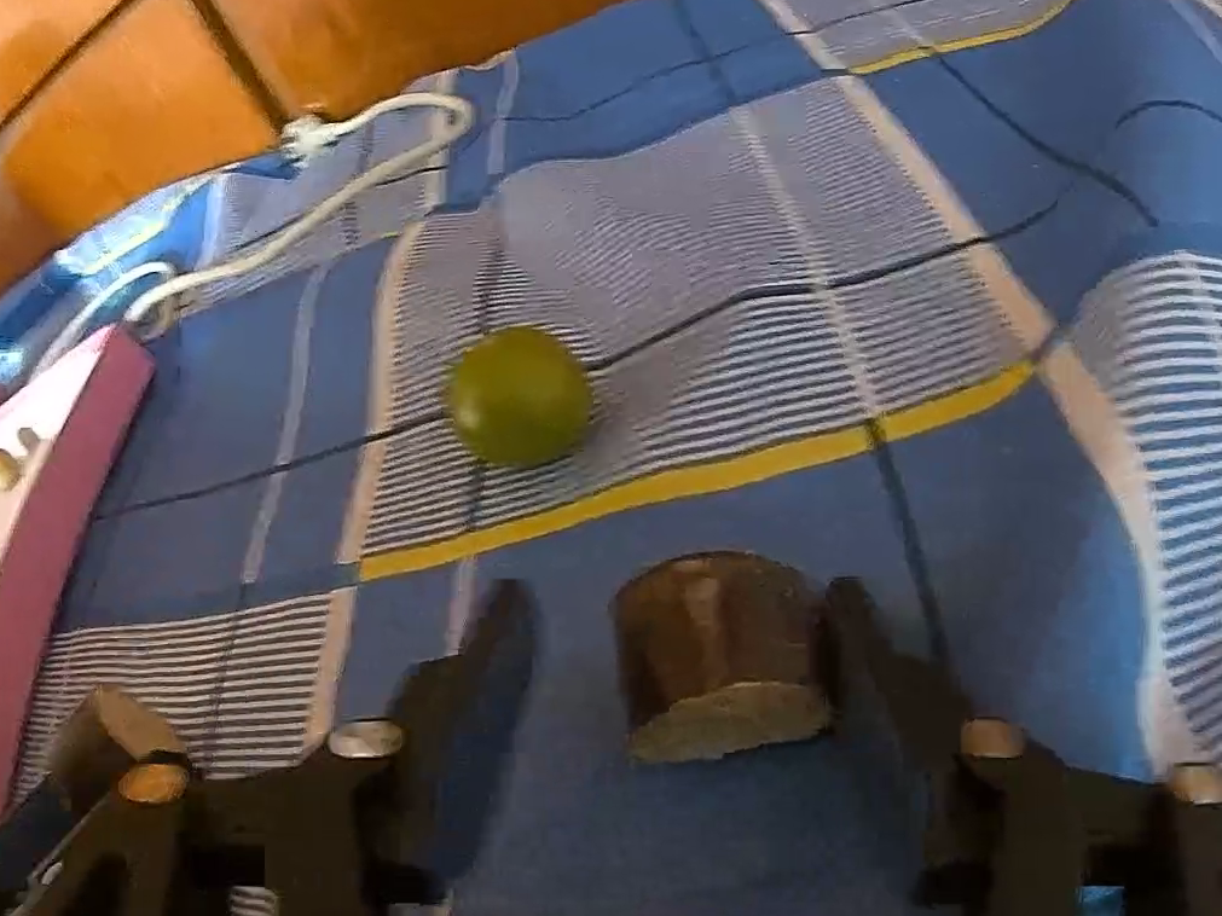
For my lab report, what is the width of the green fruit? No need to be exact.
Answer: around 3cm
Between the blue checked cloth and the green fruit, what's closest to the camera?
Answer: the blue checked cloth
